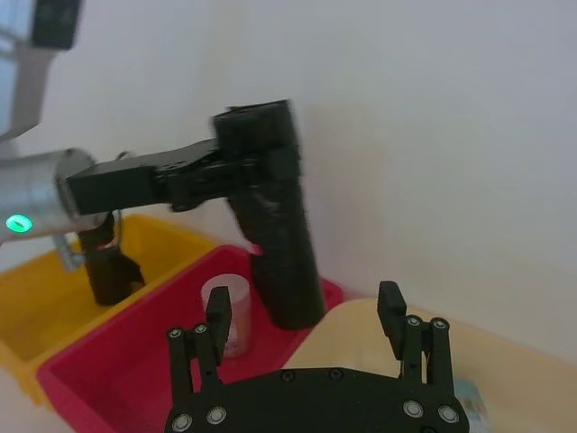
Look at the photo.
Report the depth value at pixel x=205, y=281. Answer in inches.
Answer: Approximately 17.4 inches.
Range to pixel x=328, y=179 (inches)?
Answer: Approximately 14.1 inches.
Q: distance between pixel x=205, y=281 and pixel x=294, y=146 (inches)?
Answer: Approximately 11.1 inches.
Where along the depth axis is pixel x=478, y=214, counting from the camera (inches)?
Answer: Approximately 11.4 inches.
